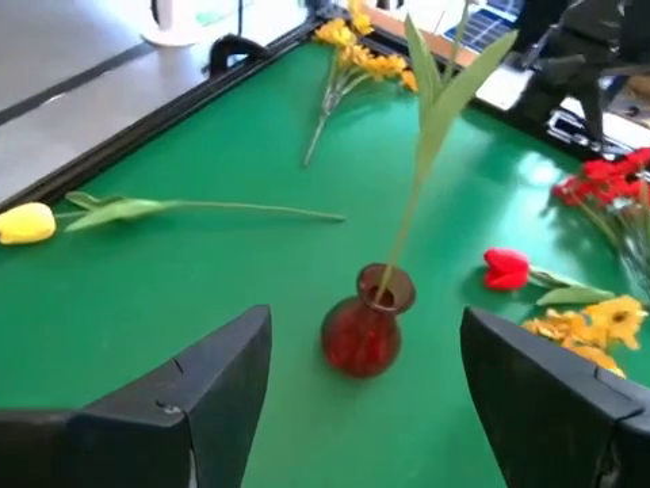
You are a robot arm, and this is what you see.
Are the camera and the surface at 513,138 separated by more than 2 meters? no
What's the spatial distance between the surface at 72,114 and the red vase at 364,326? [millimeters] 1911
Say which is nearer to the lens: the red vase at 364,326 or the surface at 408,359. red vase at 364,326
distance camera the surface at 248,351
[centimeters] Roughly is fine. 8
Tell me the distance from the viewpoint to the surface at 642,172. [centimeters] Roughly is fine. 61
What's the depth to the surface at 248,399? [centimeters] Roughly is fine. 9
